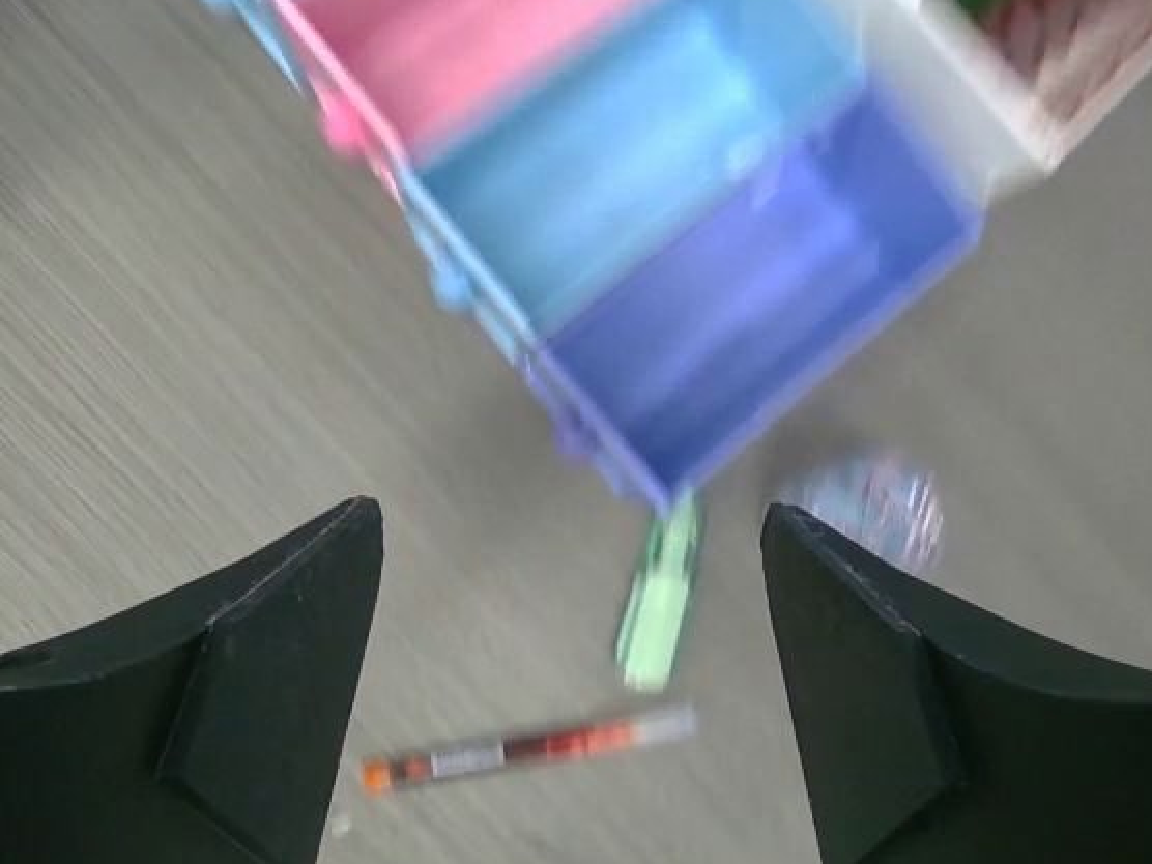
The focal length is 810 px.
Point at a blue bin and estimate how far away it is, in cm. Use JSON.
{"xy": [591, 170], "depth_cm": 35.6}
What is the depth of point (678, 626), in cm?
34.4
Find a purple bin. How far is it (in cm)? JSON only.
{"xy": [720, 332], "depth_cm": 36.2}
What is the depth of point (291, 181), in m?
0.343
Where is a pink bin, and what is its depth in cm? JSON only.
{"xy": [421, 21], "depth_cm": 34.9}
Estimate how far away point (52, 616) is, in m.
0.323
